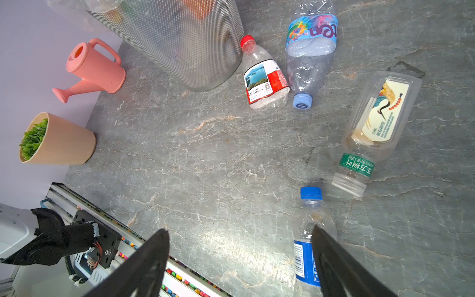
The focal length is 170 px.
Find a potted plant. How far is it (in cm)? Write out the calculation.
Position in the image: (57, 141)
Edges: (56, 164), (58, 117)
Apparent span = √((58 - 56)² + (164 - 117)²) = 47 px
Physical span ≈ 12.4 cm
Depth = focal length · physical span / apparent span = 170 · 12.4 / 47 = 44.9 cm
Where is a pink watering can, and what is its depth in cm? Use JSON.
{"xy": [101, 73], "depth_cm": 50.8}
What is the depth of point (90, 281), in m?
0.402
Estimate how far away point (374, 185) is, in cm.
25.0
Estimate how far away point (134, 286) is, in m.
0.069
